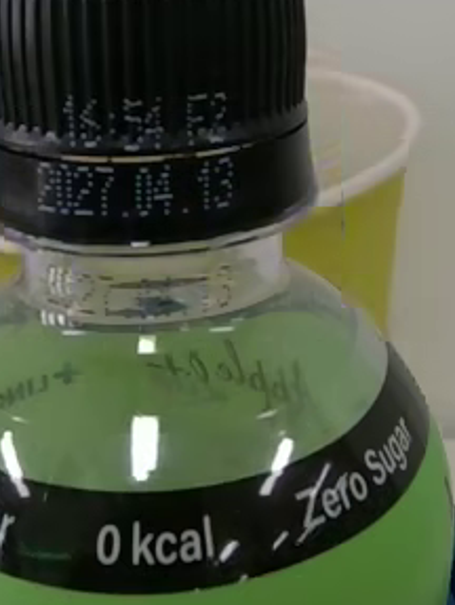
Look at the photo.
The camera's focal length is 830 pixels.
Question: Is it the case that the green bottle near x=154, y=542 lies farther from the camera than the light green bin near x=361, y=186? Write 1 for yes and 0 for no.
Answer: 0

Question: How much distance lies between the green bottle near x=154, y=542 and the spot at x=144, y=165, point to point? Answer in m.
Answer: 0.036

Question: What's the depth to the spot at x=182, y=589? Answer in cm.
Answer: 8.2

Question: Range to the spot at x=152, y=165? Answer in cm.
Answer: 8.0

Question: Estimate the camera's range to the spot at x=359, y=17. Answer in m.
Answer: 0.376

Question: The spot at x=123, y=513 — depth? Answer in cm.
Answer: 8.1

